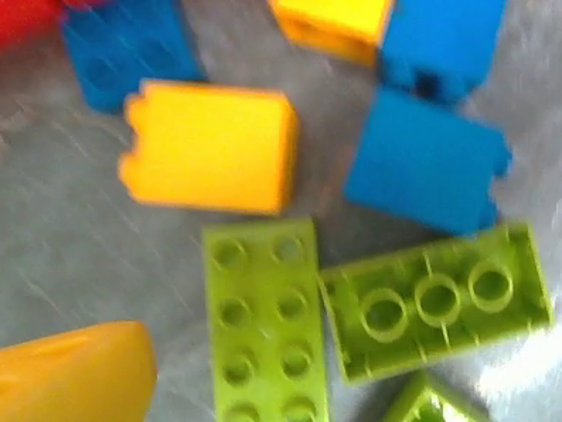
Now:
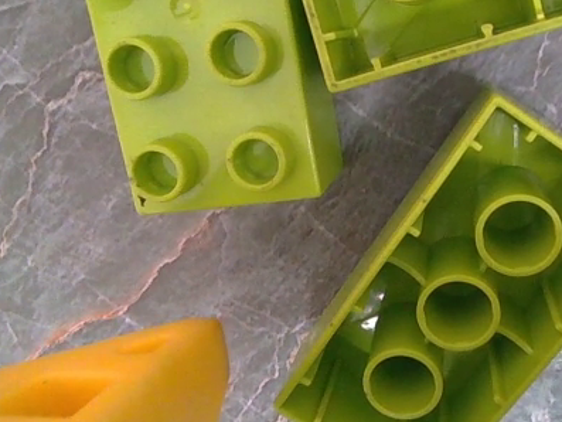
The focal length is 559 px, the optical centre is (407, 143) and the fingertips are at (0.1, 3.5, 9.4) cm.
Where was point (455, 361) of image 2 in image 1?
out of view
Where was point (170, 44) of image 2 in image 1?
[257, 358]
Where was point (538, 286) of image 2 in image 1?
out of view
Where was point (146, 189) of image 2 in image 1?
out of view
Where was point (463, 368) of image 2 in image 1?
out of view
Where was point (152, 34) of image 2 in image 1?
[248, 352]
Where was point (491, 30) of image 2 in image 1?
[425, 354]
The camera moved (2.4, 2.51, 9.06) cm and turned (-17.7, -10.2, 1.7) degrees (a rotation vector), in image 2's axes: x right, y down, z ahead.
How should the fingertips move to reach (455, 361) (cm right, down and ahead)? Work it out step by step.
Same point in image 1: out of view, so can't triangulate
Estimated depth ≈ 10.5 cm
Right of the camera = (x - centre x) · depth / focal length = (455 - 407) · 10.5 / 559 = 0.9 cm
Down from the camera = (y - centre y) · depth / focal length = (361 - 143) · 10.5 / 559 = 4.1 cm
Offset = (right, down, depth) - fingertips = (0.9, 4.1, 10.5) - (0.1, 3.5, 9.4) = (0.8, 0.6, 1.1) cm
Between the fingers? maybe
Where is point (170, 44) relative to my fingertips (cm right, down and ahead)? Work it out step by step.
Same point in image 1: (257, 358)
Lens distortion: small
With the camera's turn undone = (257, 358) rotated by (17.7, 10.2, -1.7) degrees = (370, 174)
Disparity in x = 370 - 170 = 200 px
Pixels from centre = 370 - 407 = -37 px
Depth = (focal length · move right - pixels from centre · move ahead) / disparity = (559 · 2.4 - (-37) · 9.06) / 200 = (1341.6 - (-335.22)) / 200 = 1676.82 / 200 = 8.4 cm
Right of the camera = (x - centre x) · depth / focal length = (170 - 407) · 8.4 / 559 = -3.6 cm
Down from the camera = (y - centre y) · depth / focal length = (44 - 143) · 8.4 / 559 = -1.5 cm
Offset = (right, down, depth) - fingertips = (-3.6, -1.5, 8.4) - (0.1, 3.5, 9.4) = (-3.7, -5.0, -1.0) cm
Between the fingers? no
